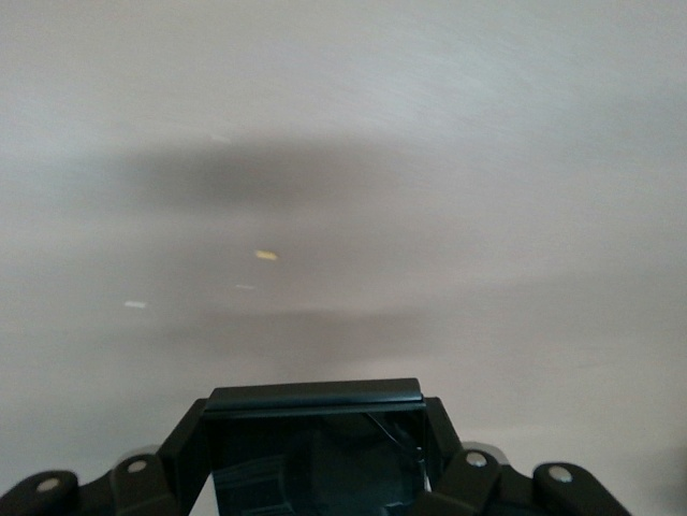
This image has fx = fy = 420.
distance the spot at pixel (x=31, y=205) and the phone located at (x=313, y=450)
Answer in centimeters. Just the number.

19.6

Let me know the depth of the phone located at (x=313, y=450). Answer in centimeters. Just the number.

14.1

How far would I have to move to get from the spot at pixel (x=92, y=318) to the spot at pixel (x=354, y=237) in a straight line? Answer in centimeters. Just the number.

15.7

